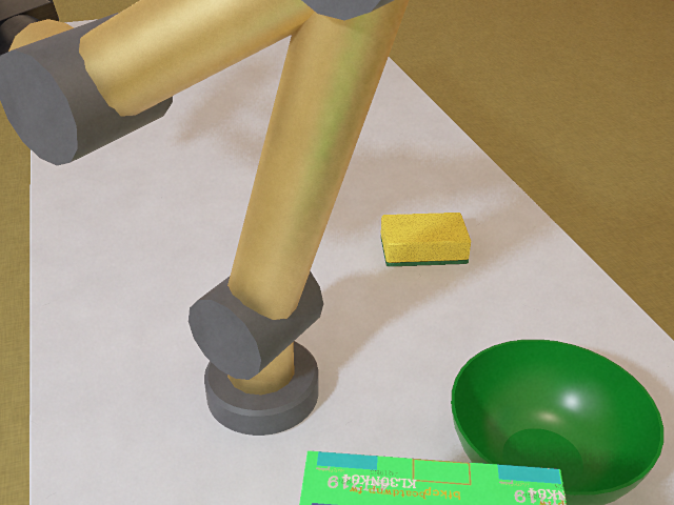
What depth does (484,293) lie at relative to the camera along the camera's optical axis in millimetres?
926

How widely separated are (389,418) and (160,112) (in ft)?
1.218

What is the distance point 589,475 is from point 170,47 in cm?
51.9

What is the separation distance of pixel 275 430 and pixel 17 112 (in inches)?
14.60

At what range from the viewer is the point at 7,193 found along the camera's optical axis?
97.50 inches

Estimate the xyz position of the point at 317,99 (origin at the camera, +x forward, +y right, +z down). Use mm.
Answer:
(511, -13, -102)

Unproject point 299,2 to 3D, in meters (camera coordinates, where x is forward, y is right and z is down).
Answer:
(0.467, -0.023, -0.152)

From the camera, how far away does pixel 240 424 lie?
735 millimetres

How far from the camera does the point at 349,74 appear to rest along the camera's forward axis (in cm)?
49.7

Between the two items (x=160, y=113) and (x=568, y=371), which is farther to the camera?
(x=568, y=371)

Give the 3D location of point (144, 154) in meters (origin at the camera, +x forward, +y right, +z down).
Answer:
(1.207, -0.302, -0.155)

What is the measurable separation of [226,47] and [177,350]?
43.1cm

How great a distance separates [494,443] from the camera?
73.1 centimetres

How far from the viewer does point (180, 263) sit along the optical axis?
0.972 m

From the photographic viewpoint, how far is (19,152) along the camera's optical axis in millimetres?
2702

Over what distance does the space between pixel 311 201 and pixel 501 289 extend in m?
0.424

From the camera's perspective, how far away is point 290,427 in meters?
0.747

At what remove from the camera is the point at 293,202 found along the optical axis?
57.7cm

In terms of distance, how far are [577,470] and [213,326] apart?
35.9 cm
